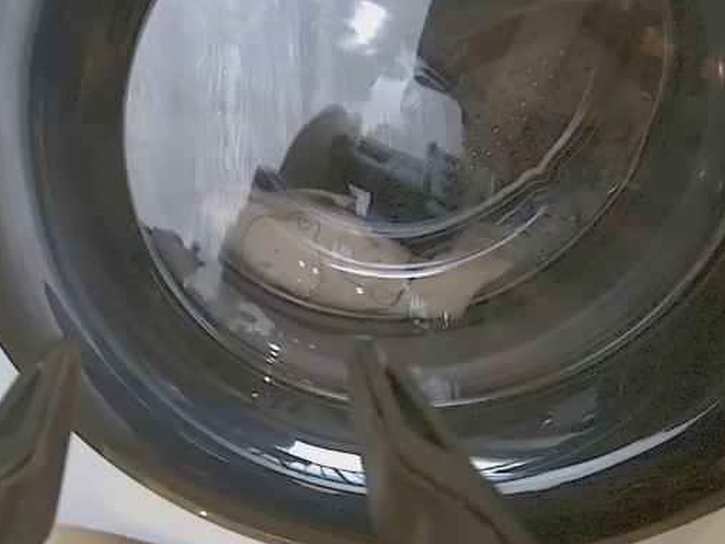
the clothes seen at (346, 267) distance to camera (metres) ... 0.40
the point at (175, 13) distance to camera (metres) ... 0.32
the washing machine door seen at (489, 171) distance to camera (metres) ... 0.37
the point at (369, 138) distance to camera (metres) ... 0.36
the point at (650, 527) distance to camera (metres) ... 0.41
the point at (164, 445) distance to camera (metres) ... 0.40
